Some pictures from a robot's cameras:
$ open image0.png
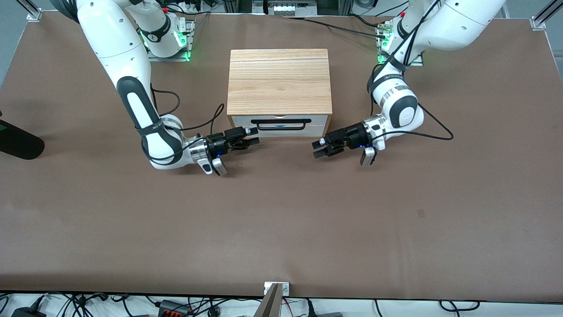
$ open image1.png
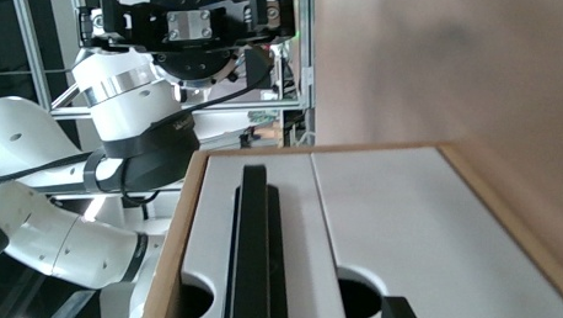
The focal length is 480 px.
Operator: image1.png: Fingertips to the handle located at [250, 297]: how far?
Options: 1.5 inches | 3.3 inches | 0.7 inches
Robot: 0.7 inches
